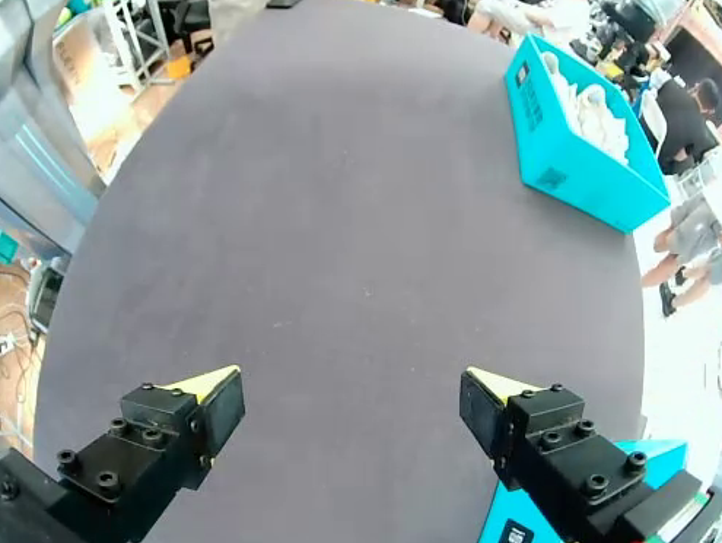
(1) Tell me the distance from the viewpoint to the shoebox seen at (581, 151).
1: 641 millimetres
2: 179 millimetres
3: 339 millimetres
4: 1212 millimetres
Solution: 3
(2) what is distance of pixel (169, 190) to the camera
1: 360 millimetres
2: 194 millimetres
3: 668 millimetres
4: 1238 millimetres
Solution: 1
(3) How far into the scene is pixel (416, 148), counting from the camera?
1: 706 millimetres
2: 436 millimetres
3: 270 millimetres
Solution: 2
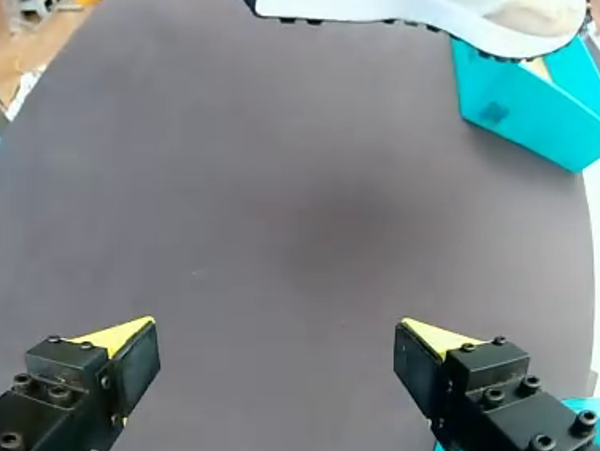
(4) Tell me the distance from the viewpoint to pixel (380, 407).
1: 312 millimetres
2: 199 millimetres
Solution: 1
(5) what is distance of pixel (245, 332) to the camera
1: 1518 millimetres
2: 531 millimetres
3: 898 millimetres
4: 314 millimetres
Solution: 4
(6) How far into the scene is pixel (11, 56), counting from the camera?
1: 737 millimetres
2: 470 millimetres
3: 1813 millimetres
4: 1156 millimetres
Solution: 4
